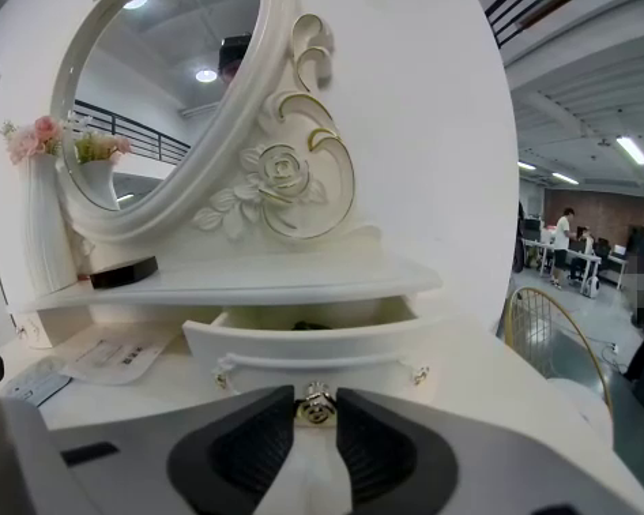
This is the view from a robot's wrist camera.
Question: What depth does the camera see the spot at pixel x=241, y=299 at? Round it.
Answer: around 13 cm

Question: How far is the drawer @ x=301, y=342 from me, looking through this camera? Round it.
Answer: around 11 cm

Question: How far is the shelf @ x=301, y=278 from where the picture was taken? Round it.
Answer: around 15 cm

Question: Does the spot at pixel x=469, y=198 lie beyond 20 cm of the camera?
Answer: yep

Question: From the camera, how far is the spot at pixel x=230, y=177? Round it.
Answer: around 24 cm

